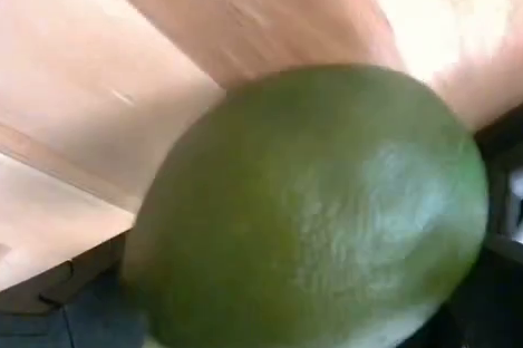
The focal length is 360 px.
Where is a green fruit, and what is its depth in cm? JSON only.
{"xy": [302, 247], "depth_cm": 6.4}
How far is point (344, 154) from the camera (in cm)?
6.5
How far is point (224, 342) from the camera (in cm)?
6.6
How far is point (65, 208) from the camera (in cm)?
10.9
